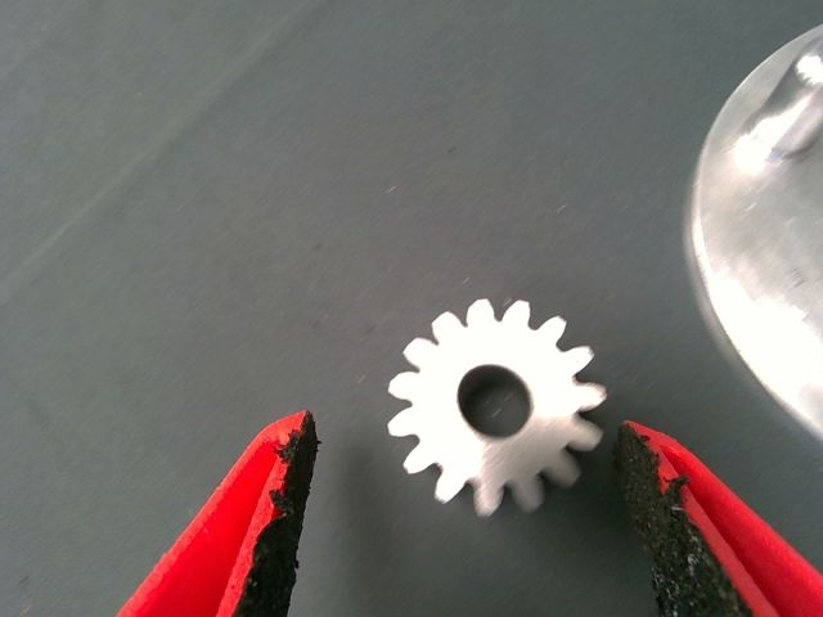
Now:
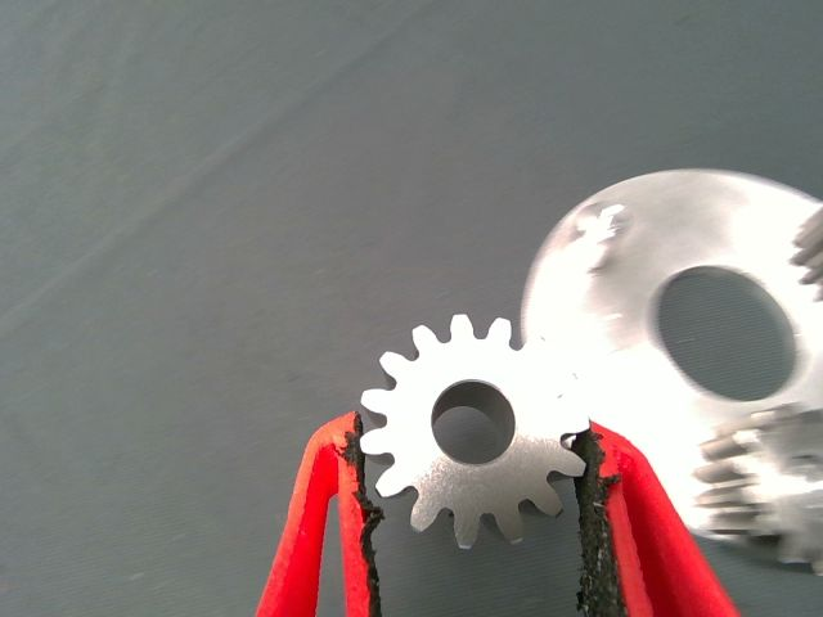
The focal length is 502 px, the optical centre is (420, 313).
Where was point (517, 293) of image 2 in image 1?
[669, 200]
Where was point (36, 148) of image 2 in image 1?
[39, 69]
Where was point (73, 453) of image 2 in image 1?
[102, 434]
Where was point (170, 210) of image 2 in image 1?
[198, 128]
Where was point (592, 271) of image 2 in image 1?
[791, 156]
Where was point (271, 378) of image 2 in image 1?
[340, 331]
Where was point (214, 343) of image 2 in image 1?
[262, 290]
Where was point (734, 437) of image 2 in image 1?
out of view
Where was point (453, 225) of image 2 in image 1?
[568, 115]
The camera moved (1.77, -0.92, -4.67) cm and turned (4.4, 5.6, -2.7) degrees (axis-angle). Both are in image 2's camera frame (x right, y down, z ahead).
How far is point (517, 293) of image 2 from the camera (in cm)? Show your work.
Match in image 1: (669, 200)
Lens distortion: small
With the camera's turn undone = (669, 200) rotated by (-4.4, -5.6, 2.7) degrees = (612, 254)
Disparity in x = 612 − 517 = 95 px
Pixels from centre = 612 − 420 = 192 px
Depth = (focal length × move right − pixels from centre × move ahead) / disparity = (502 × 1.77 − 192 × (-4.67)) / 95 = (888.54 − (-896.64)) / 95 = 1785.18 / 95 = 18.8 cm
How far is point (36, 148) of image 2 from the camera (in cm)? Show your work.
Match in image 1: (39, 69)
Lens distortion: small
With the camera's turn undone = (39, 69) rotated by (-4.4, -5.6, 2.7) degrees = (-16, 78)
Disparity in y = 78 − 148 = -70 px
Pixels from centre = 78 − 313 = -235 px
Depth = (focal length × move down − pixels from centre × move ahead) / disparity = (502 × (-0.92) − (-235) × (-4.67)) / (-70) = (-461.84 − 1097.45) / (-70) = -1559.29 / (-70) = 22.3 cm
